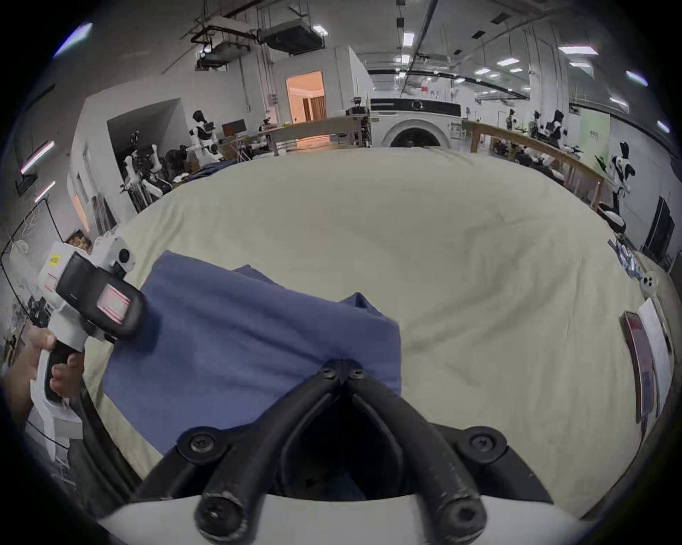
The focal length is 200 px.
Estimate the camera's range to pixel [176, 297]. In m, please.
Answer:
Approximately 0.18 m.
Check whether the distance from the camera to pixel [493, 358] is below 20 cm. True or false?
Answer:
True.
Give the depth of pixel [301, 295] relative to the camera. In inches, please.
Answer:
Approximately 7 in.
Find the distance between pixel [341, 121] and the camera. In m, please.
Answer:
Approximately 1.15 m.
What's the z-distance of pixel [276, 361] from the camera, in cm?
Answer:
Approximately 17 cm.
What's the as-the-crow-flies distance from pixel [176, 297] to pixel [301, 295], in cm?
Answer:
Approximately 15 cm.
